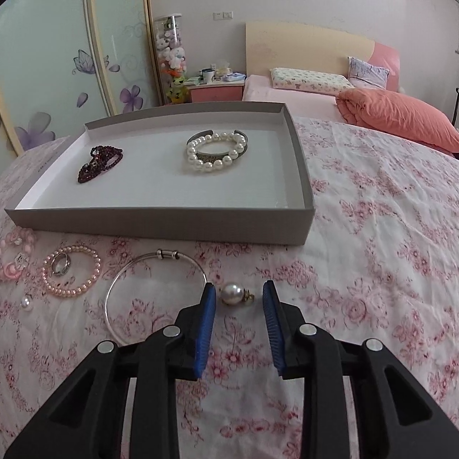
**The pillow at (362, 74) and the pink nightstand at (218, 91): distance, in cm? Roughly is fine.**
126 cm

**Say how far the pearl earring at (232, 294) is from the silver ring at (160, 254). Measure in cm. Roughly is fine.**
6 cm

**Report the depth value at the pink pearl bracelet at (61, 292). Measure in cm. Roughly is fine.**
12 cm

